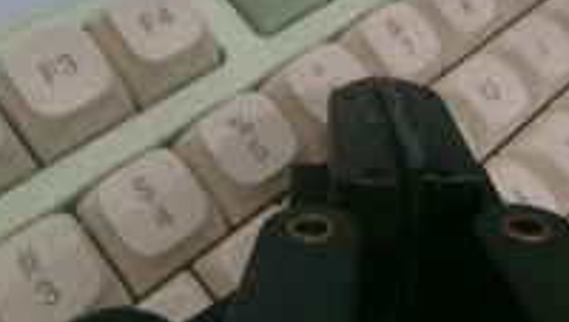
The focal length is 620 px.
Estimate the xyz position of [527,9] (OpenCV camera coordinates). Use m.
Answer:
(0.056, -0.035, 0.137)

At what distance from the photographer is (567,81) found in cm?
13.0

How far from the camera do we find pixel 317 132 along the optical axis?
107 millimetres

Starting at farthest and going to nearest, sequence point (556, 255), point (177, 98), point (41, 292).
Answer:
point (177, 98) → point (41, 292) → point (556, 255)

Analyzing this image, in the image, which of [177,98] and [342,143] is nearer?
[342,143]

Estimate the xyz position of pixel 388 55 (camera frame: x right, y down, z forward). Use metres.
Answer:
(0.020, -0.020, 0.116)

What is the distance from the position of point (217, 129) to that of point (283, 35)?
0.097ft

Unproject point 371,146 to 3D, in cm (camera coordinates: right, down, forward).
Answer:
(1.2, -0.2, 8.2)

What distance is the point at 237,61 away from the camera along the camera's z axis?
4.61 inches

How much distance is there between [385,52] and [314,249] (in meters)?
0.06

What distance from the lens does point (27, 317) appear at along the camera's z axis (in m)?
0.09

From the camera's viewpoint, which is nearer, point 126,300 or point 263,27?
point 126,300

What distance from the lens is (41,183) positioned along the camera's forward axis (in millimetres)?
100

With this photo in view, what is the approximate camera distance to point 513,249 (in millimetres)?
66

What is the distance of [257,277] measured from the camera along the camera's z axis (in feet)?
0.21

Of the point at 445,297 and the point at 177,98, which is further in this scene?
the point at 177,98

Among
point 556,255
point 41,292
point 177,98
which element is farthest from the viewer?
point 177,98

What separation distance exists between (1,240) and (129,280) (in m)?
0.02

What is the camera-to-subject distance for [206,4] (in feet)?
0.40

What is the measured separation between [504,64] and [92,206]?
8.4 cm

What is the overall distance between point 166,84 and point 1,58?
0.086 ft

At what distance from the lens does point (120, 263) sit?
0.09 metres
